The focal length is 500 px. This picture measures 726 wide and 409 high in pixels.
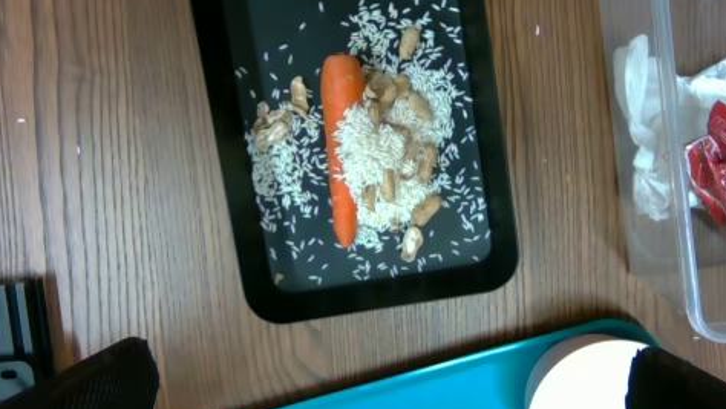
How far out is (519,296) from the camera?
0.38 meters

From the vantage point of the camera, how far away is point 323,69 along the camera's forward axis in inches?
13.30

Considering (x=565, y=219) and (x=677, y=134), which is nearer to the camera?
(x=677, y=134)

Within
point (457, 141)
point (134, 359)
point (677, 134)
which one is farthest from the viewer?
point (457, 141)

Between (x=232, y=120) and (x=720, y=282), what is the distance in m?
0.39

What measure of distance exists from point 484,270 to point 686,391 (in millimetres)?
301

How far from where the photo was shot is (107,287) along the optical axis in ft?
1.26

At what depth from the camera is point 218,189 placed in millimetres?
374

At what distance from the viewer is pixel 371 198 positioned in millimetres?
352

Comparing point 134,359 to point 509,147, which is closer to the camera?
point 134,359

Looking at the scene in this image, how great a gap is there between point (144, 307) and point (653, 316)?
1.278 ft

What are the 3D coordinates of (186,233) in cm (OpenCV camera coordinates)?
(-13.0, 2.1, 37.8)

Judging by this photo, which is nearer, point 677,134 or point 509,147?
point 677,134

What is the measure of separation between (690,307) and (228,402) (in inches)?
12.87

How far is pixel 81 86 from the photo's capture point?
0.37 metres

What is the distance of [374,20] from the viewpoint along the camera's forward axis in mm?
349

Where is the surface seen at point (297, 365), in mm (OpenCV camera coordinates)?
(-49, 123, 388)

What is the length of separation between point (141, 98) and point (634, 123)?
34.8cm

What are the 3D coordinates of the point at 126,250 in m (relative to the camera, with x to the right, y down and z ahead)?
(-0.175, 0.034, 0.381)

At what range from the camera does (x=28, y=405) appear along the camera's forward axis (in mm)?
70

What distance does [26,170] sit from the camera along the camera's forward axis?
0.38 metres

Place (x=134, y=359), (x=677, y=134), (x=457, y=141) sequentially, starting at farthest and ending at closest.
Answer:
(x=457, y=141), (x=677, y=134), (x=134, y=359)

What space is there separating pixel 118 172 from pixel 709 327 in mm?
405
